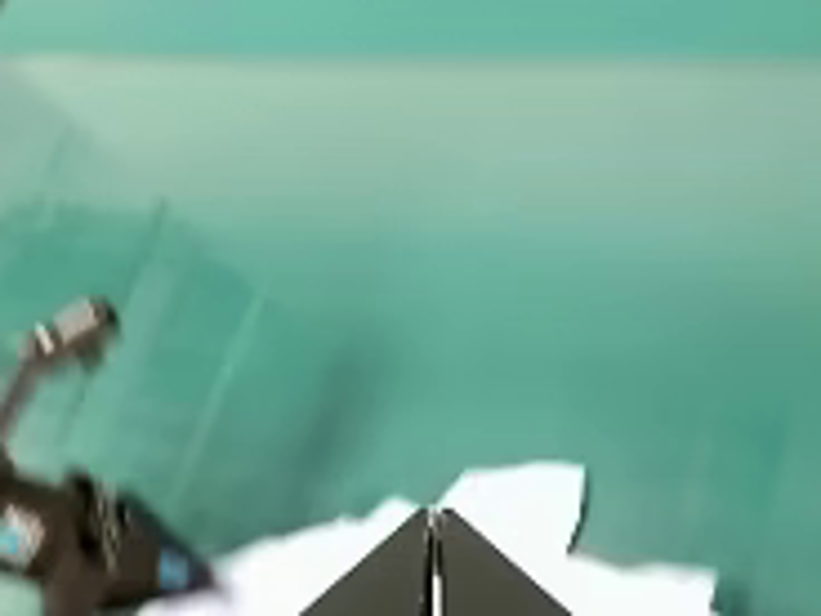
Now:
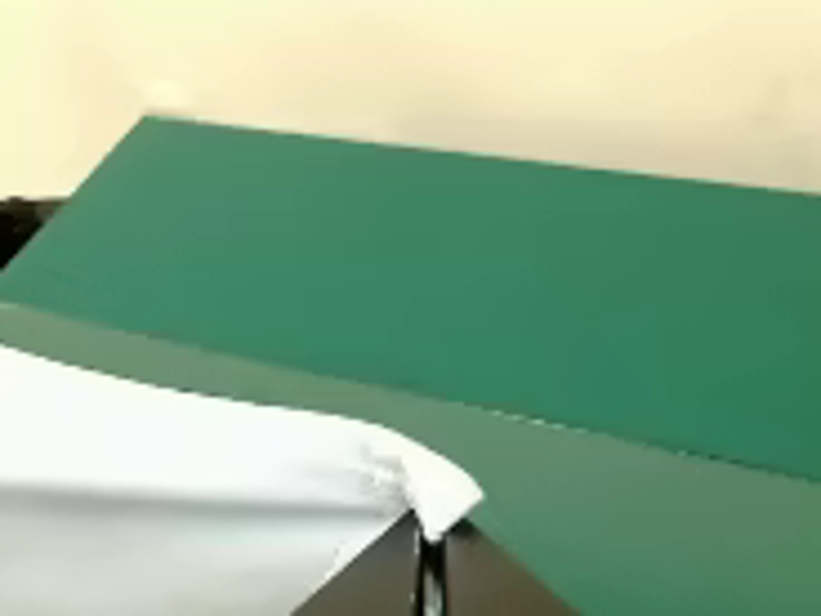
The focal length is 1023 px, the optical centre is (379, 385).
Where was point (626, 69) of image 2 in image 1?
out of view
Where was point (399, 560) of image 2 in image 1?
on the gripper
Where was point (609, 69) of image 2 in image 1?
out of view
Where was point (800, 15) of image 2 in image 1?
out of view
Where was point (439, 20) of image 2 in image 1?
out of view
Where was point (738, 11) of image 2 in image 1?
out of view
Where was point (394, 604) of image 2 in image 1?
on the gripper
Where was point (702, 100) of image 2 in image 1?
out of view
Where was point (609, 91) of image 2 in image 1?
out of view
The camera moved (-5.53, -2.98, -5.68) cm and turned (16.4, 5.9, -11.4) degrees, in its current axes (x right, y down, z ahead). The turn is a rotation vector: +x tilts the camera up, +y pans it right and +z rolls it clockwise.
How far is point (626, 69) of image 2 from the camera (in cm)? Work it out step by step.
Match in image 1: out of view, so can't triangulate
Estimated depth: about 93.3 cm
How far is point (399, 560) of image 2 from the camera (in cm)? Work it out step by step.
Match in image 1: it moves with the camera, so can't triangulate
Estimated depth: about 14.4 cm
